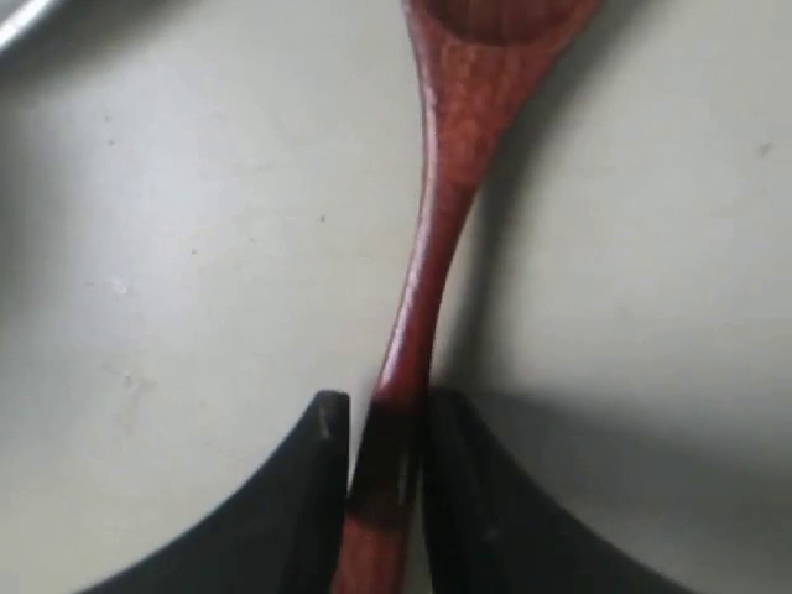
The reddish-brown spoon has a depth from the camera of 94 millimeters.
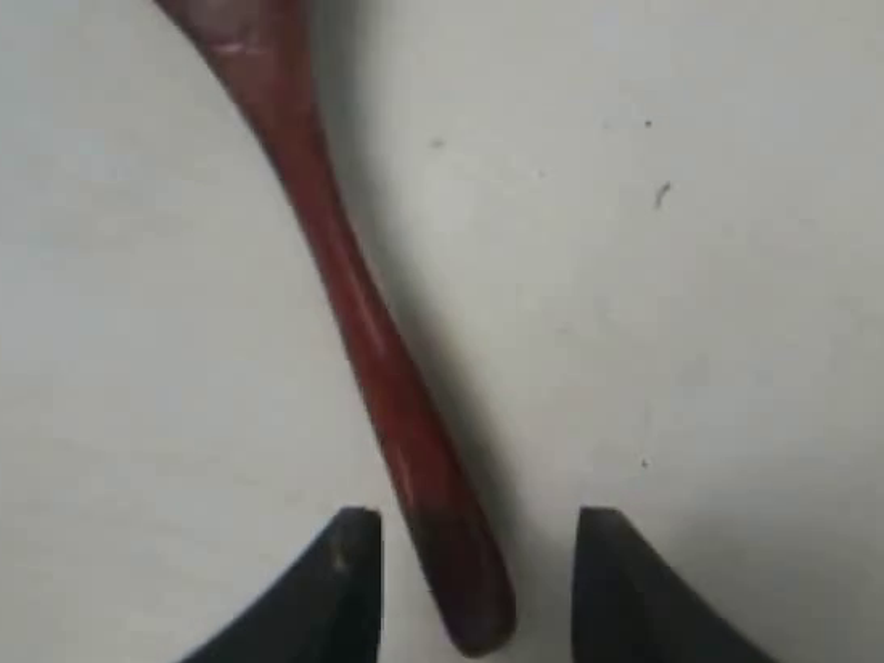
The reddish-brown spoon has a depth from the camera of 114 millimeters.
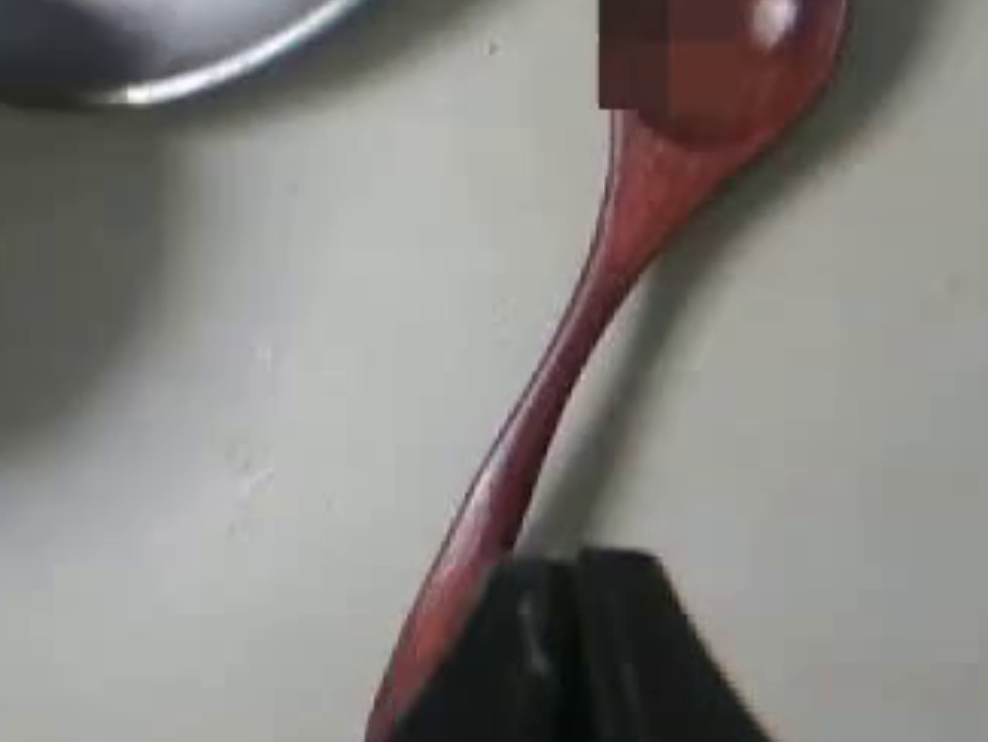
The reddish-brown spoon has a depth from the camera of 247 millimeters.
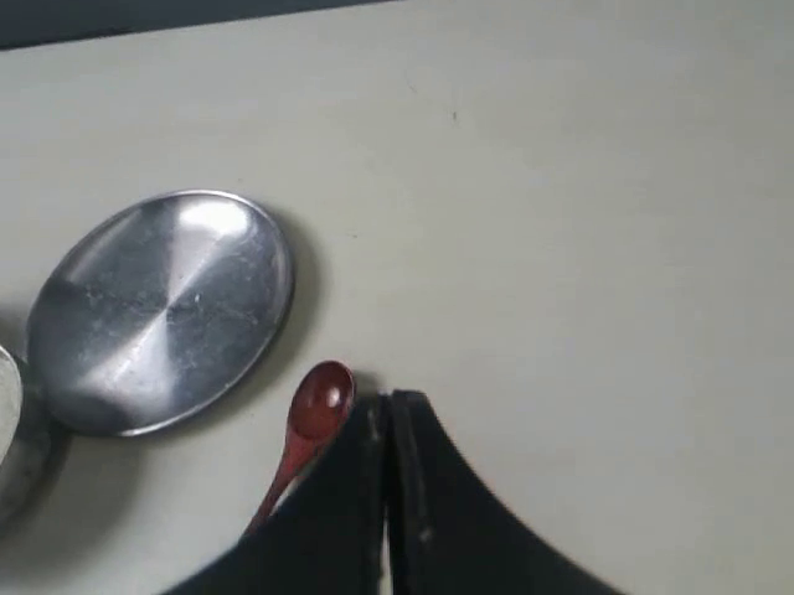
The reddish-brown spoon has a depth from the camera of 368 millimeters.
